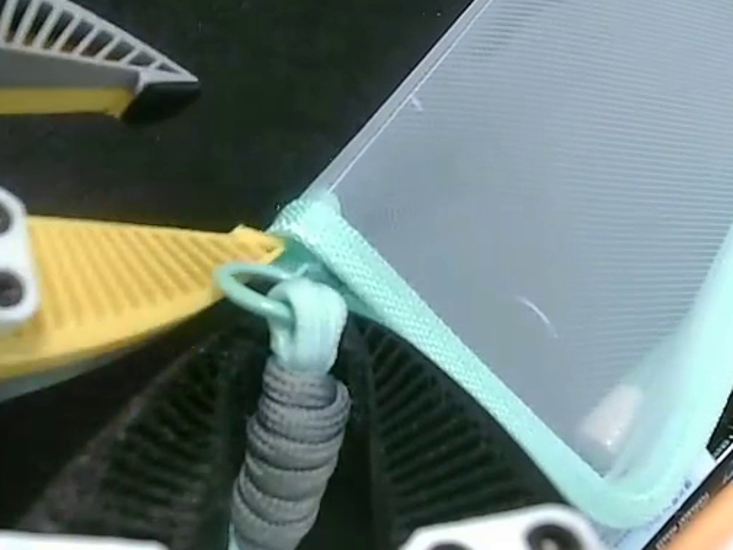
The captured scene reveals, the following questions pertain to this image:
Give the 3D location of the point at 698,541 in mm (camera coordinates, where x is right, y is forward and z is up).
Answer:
(99, 205, -80)

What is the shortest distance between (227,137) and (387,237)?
59 mm

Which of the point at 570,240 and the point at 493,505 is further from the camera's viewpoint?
the point at 570,240

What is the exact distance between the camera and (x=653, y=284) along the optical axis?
0.223 metres

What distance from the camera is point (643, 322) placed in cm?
22.0

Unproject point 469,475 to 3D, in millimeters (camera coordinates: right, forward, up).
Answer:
(14, 91, -27)

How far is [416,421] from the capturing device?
0.099m

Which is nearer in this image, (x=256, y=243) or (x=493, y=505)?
(x=493, y=505)

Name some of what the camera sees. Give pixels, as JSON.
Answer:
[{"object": "grey zipper pull cord", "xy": [290, 440]}]

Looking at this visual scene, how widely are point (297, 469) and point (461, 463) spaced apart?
0.030 meters

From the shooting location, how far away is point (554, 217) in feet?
0.726

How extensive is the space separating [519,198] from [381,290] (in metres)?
0.085

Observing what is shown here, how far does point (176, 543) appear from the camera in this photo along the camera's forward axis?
7.8 centimetres

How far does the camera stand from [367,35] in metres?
0.217

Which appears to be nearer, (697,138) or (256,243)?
(256,243)

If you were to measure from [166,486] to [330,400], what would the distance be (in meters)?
0.030

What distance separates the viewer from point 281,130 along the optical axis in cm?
20.7

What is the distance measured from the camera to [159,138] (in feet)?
0.657
